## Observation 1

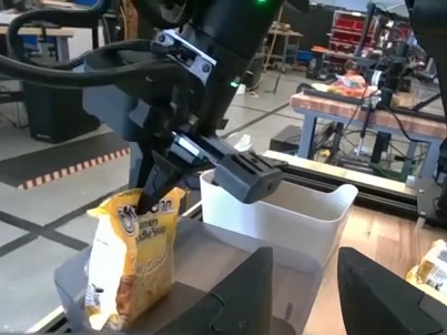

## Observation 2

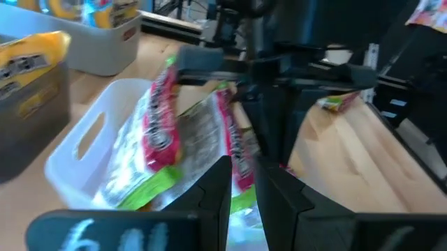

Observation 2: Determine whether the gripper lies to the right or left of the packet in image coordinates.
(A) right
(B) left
(A)
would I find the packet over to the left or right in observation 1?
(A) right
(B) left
(B)
